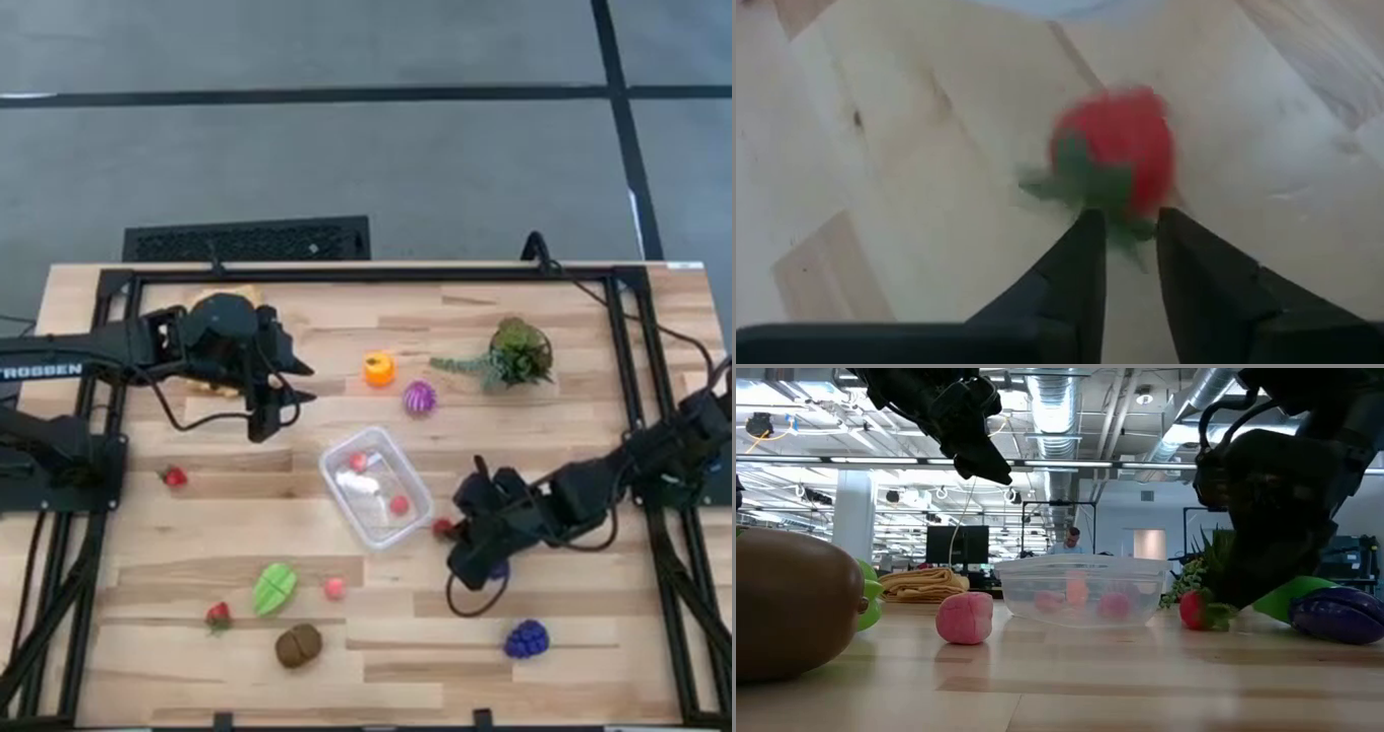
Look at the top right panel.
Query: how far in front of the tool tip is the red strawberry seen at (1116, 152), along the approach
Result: 14 mm
